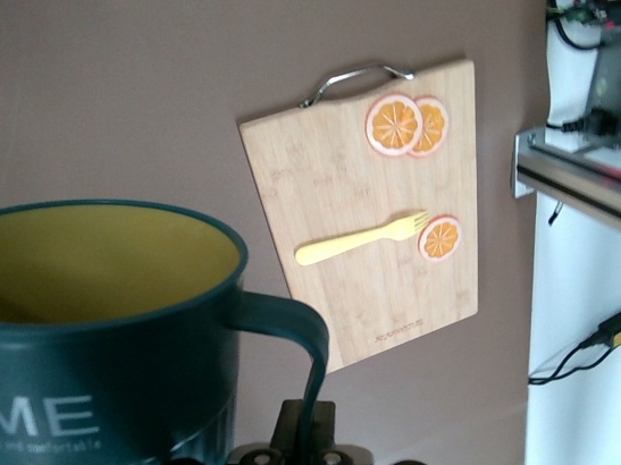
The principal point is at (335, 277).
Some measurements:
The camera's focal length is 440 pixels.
What is the 3D position of the teal cup relative to the camera, given as x, y, z in inches with axes x right, y up, z backward?
=> (-3.2, -0.4, -6.2)
